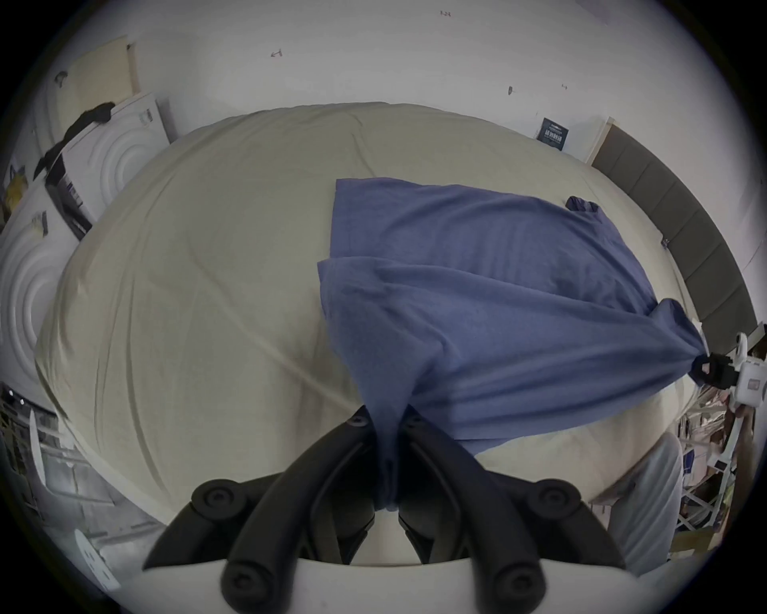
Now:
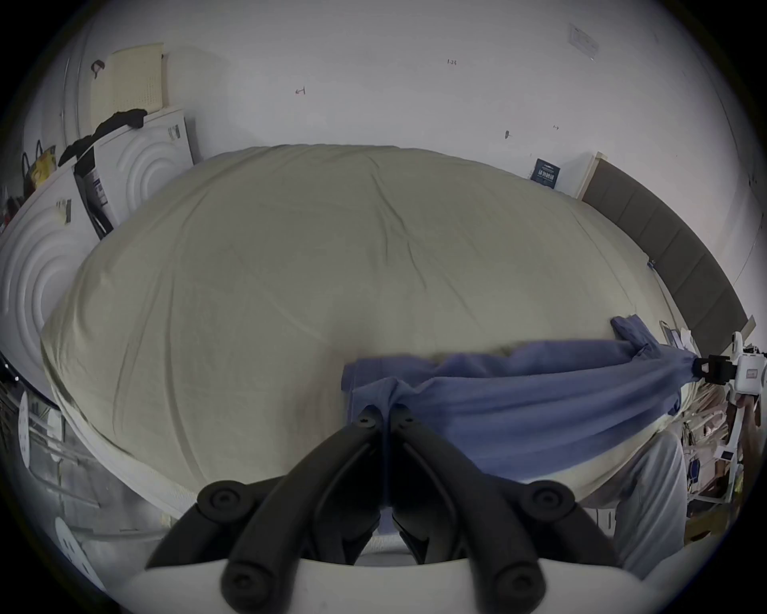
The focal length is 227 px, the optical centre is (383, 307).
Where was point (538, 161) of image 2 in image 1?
[545, 120]
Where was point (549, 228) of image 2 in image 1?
[559, 194]
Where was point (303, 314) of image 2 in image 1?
[250, 317]
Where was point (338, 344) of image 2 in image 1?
[286, 356]
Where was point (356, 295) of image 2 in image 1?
[312, 287]
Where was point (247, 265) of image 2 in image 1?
[199, 258]
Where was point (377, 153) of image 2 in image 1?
[362, 111]
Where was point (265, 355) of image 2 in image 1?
[211, 371]
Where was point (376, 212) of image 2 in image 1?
[349, 176]
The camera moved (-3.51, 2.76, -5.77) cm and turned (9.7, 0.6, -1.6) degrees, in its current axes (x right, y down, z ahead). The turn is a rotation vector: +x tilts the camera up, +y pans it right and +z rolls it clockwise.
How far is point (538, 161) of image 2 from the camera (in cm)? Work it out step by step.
Match in image 1: (545, 120)
Lens distortion: too large to triangulate
Depth by eye ~ 86.0 cm
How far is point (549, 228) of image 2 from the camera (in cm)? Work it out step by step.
Match in image 1: (559, 194)
Lens distortion: too large to triangulate
Depth by eye ~ 46.1 cm
